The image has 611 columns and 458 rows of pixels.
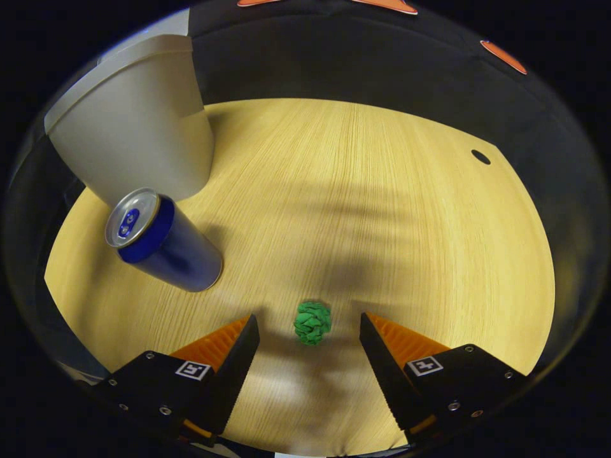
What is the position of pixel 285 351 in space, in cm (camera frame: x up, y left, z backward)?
(-13.6, 1.9, -16.9)

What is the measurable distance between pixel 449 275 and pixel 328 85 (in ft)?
1.925

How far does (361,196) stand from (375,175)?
0.059m

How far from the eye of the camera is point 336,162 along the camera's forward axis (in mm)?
324

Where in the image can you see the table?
[377, 191]

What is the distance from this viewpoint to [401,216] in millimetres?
252

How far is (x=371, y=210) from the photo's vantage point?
26.3 centimetres

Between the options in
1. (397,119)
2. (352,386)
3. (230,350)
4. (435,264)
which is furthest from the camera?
(397,119)

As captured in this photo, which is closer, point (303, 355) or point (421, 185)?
point (303, 355)

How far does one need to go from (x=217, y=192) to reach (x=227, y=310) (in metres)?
0.197

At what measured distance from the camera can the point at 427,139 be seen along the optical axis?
0.367 m

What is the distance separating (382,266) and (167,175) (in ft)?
1.069

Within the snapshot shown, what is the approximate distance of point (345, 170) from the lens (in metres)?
0.312

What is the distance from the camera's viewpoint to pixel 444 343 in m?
0.156

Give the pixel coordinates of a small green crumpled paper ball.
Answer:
(312, 322)

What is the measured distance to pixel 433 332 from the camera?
0.166 meters

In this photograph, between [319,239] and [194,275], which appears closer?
[194,275]

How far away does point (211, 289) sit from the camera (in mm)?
208

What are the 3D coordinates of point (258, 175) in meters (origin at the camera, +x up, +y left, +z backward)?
(0.095, 0.074, -0.308)

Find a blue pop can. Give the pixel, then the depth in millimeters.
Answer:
(164, 242), 124 millimeters
